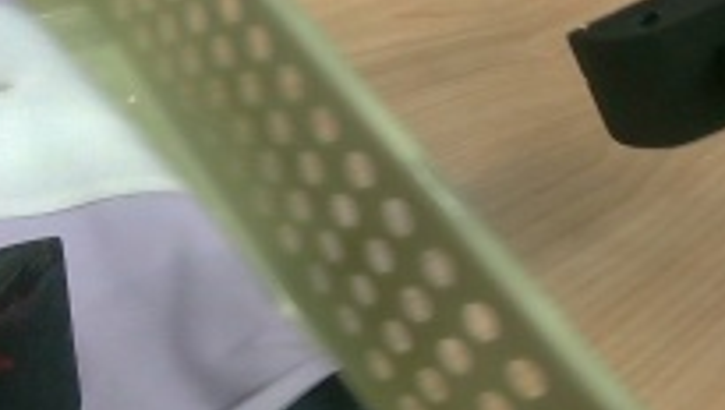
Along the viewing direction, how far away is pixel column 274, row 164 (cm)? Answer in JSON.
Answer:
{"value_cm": 21.3}
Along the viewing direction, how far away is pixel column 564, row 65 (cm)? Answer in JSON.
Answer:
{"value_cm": 33.1}
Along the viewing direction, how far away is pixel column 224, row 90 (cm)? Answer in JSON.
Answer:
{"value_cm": 22.0}
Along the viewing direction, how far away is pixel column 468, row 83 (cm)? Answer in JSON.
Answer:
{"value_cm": 31.0}
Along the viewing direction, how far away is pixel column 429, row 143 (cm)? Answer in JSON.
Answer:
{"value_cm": 28.5}
